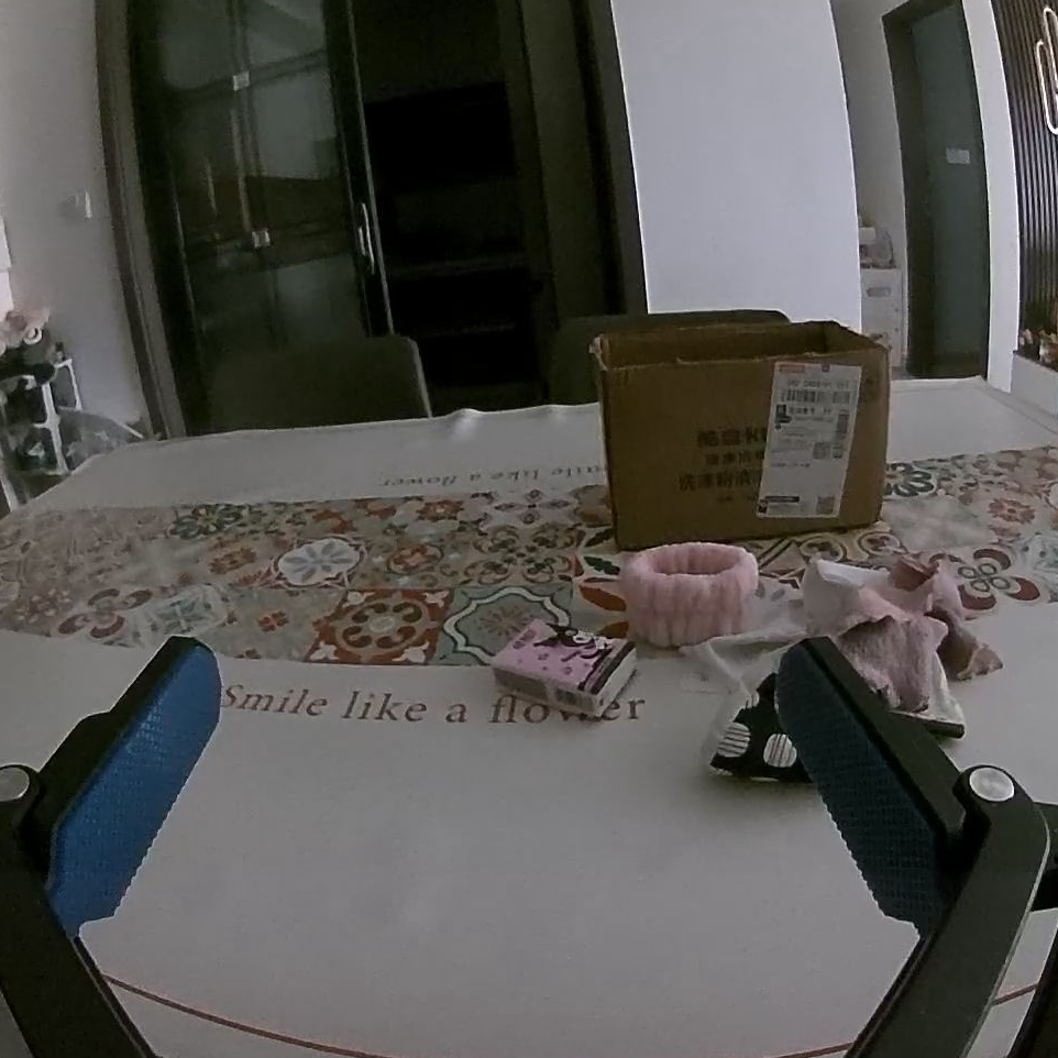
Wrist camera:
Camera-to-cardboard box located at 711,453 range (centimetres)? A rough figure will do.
About 50 cm
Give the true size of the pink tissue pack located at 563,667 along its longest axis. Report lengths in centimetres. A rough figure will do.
About 8 cm
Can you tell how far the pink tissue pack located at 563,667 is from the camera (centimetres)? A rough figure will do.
About 37 cm
